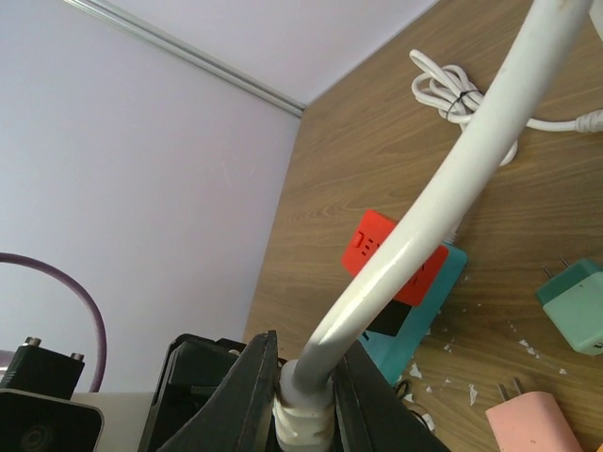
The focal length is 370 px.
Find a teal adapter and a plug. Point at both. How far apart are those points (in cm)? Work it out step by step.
Teal adapter: at (570, 298), depth ≈ 22.6 cm
Plug: at (529, 423), depth ≈ 22.4 cm
Offset in the image plane ≈ 8.1 cm
Depth offset = 22.6 - 22.4 = 0.2 cm
Distance = √(offset in the image plane² + depth offset²) = √(8.1² + 0.2²) = 8.1 cm
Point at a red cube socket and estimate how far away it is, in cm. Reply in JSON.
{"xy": [375, 226], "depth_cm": 32.1}
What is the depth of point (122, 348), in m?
0.711
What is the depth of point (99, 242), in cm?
70.8
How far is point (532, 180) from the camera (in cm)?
30.3
